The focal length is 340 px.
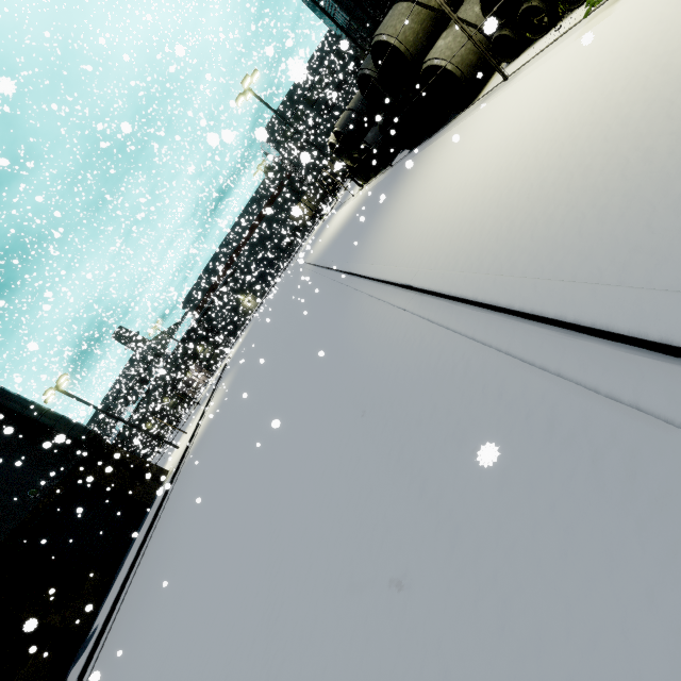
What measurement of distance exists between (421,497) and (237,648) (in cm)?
362

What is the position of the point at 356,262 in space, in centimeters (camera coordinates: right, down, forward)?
(54, -255, 1109)

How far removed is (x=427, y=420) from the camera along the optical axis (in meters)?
3.99

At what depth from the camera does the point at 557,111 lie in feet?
17.0

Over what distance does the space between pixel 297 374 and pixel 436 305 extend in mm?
6100

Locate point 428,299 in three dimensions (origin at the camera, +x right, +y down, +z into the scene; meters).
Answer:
(1.45, -0.67, 5.61)

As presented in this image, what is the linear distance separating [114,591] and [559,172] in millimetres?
20144

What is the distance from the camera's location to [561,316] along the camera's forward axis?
9.35 ft

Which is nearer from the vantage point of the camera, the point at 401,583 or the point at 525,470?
the point at 525,470

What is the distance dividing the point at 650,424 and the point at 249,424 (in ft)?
37.6

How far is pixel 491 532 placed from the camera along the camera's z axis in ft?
8.58

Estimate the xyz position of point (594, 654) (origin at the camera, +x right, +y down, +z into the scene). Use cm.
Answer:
(133, 165, 179)

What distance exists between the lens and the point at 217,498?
391 inches

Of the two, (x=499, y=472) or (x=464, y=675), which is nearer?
(x=464, y=675)

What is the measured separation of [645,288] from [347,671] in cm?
390

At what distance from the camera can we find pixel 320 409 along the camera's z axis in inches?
279

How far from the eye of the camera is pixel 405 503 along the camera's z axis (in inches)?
139

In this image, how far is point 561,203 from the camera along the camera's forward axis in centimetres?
379

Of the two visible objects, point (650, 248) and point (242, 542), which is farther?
point (242, 542)

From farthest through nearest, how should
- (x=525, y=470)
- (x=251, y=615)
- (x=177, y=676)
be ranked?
(x=177, y=676) > (x=251, y=615) > (x=525, y=470)

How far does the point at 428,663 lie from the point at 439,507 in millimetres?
1091

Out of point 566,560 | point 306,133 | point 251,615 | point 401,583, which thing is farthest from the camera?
point 306,133

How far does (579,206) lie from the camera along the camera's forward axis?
349 centimetres
